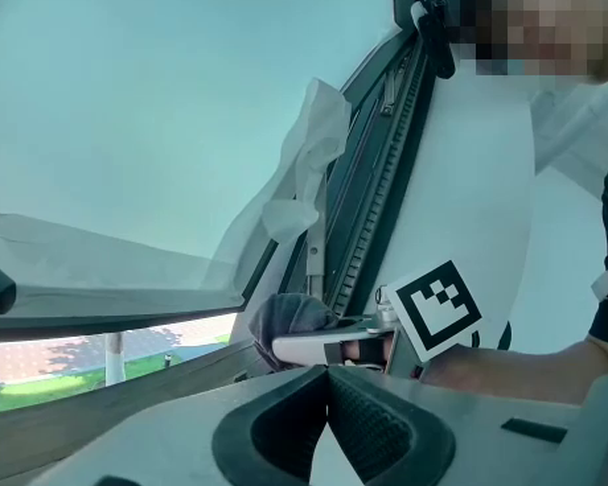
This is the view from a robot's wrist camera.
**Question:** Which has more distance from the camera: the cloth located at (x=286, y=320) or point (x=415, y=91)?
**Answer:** Point (x=415, y=91).

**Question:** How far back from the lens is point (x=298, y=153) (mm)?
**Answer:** ~296 mm.

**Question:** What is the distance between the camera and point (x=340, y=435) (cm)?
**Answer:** ~7.6 cm.

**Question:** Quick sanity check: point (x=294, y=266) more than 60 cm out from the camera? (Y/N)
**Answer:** N.

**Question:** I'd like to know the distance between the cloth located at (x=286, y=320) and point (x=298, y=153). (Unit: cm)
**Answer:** ~23.8 cm.

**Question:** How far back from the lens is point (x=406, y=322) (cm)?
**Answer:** ~12.4 cm.

